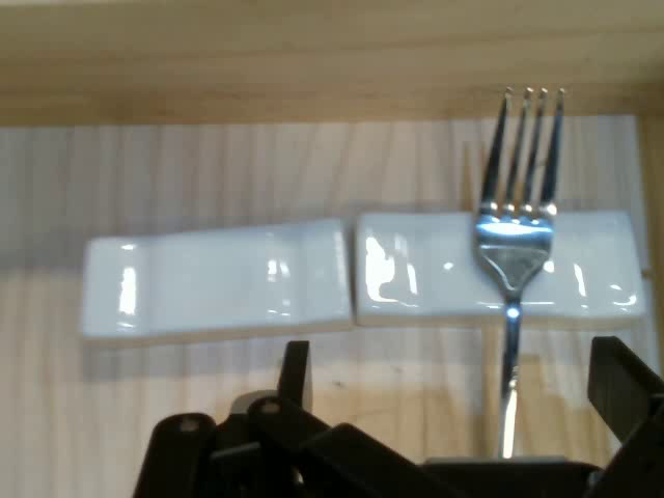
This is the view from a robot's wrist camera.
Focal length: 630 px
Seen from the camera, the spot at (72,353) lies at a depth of 26 cm.
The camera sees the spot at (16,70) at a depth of 23 cm.
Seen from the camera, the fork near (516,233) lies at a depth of 23 cm.
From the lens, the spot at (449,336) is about 25 cm away.
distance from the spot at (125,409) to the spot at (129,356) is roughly 2 cm
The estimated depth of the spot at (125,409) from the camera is 25 cm.
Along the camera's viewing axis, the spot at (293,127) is 27 cm out.
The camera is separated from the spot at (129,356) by 26 cm.
